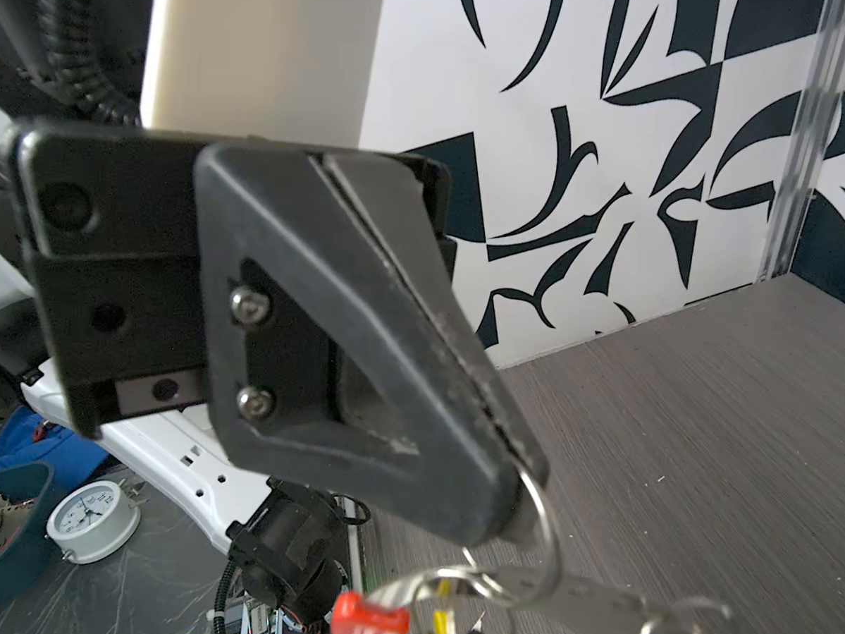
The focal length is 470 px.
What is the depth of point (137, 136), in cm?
8.4
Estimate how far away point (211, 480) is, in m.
0.384
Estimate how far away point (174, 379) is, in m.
0.114
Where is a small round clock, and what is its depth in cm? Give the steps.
Position in the image: (94, 518)
Edges: (71, 493), (115, 550)
Span in pixels = √((115 − 71)² + (550 − 493)²) = 72 px
Actual span ≈ 9.2 cm
Depth = focal length × actual span / span in pixels = 470 × 9.2 / 72 = 60.1 cm
